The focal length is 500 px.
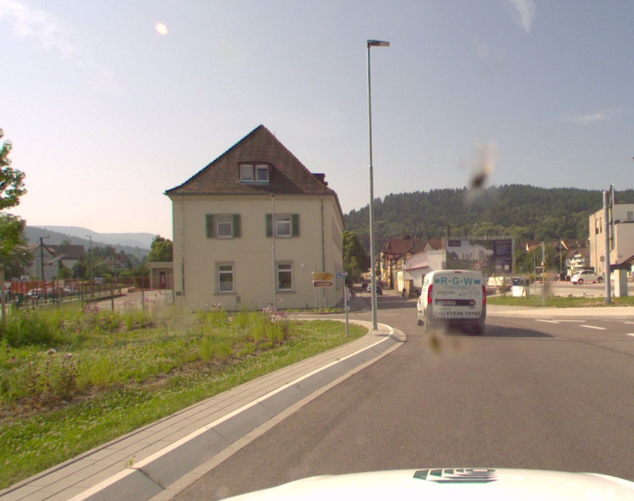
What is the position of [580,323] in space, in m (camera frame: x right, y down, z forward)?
(9.13, 2.52, 15.79)

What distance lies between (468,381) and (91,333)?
484 inches

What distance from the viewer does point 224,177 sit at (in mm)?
40822

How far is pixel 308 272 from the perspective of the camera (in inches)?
1541

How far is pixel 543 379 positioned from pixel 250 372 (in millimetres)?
4654

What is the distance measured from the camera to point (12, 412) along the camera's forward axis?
702 cm

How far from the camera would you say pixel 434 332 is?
566 inches

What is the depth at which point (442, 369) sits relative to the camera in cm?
818

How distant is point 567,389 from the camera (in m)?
6.35

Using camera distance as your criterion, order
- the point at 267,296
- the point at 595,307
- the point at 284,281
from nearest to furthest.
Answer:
the point at 595,307
the point at 267,296
the point at 284,281

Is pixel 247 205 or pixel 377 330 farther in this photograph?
pixel 247 205

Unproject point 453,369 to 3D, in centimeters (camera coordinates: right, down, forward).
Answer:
(231, 199, 814)

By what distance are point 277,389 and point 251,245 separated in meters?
33.3

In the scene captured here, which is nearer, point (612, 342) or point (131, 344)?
point (612, 342)

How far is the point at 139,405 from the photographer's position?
701 centimetres

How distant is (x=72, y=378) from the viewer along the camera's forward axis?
7.52m

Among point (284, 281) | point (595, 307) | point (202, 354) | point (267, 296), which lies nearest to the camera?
point (202, 354)

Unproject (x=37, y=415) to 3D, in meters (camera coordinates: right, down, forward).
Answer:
(-3.01, 1.87, 6.59)

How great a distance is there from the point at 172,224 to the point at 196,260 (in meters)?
3.05

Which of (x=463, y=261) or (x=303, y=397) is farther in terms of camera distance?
(x=463, y=261)

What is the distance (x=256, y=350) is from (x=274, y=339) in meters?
1.02

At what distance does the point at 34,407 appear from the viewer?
7.08 meters

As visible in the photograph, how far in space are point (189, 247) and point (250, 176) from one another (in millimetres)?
6779
